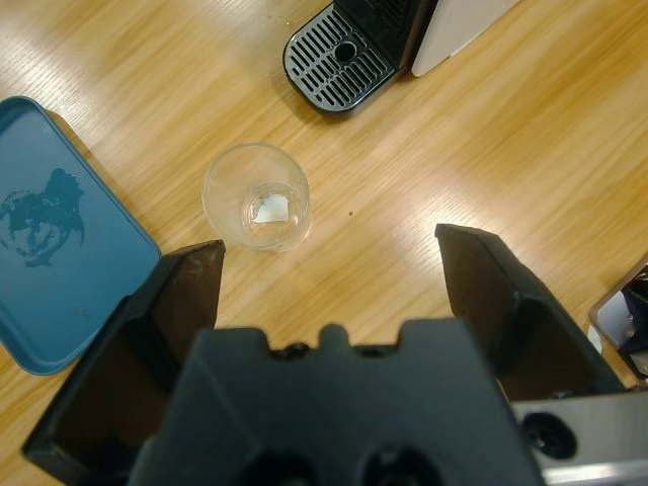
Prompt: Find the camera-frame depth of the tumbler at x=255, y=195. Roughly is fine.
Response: roughly 11 inches

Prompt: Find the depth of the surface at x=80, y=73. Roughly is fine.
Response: roughly 11 inches

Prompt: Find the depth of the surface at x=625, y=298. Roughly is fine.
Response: roughly 11 inches

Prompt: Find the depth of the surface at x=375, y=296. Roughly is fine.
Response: roughly 11 inches

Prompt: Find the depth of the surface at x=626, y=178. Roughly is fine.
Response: roughly 11 inches

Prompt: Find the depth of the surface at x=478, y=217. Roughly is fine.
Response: roughly 11 inches

